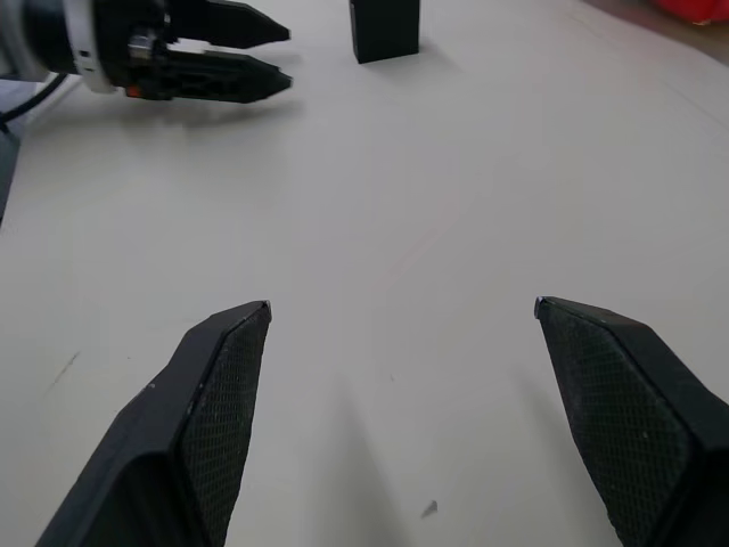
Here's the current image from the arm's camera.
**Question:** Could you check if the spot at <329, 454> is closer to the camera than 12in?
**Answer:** Yes

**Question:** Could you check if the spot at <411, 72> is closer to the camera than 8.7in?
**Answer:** No

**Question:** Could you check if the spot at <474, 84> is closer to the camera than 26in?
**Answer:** Yes

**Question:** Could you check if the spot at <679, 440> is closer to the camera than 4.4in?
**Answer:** Yes

